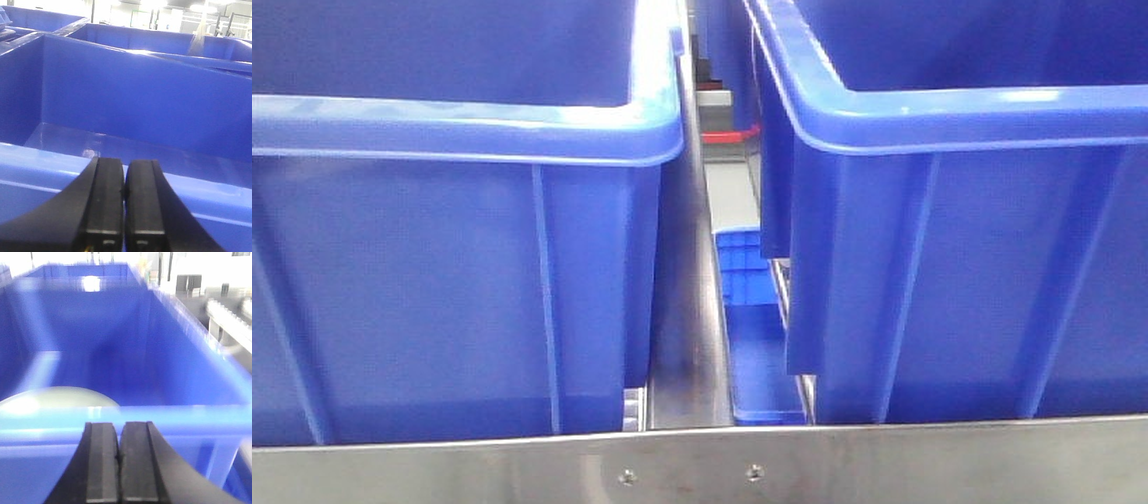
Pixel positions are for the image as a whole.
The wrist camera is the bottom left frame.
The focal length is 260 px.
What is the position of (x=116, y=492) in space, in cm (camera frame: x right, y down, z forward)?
(-0.3, 3.1, 7.1)

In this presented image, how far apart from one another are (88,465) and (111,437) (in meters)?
0.017

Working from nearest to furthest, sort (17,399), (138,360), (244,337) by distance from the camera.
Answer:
(17,399) < (138,360) < (244,337)

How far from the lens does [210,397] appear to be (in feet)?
0.875

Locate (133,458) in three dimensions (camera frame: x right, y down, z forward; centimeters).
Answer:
(0.2, 2.7, 8.7)

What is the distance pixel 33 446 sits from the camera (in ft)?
0.562

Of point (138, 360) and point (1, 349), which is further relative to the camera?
point (138, 360)

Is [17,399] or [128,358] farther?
[128,358]

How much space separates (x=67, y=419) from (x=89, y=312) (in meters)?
0.453

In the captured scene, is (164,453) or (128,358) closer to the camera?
(164,453)

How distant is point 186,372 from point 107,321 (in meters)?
0.313

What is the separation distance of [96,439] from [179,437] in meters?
0.095

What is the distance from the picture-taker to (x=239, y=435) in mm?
178

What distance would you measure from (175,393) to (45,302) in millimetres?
367

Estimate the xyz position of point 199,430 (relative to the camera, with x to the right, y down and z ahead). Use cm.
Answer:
(4.9, 3.5, 17.6)

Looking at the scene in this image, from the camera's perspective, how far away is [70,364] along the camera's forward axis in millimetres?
581

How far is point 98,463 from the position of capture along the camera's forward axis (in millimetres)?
83

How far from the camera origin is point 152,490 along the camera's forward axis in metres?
0.073

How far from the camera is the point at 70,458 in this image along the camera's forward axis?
200 millimetres

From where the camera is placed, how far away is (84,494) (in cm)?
7.0

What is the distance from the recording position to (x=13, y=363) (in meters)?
0.565

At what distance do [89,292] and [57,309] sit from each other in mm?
82

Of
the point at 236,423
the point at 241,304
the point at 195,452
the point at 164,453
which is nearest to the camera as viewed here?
the point at 164,453
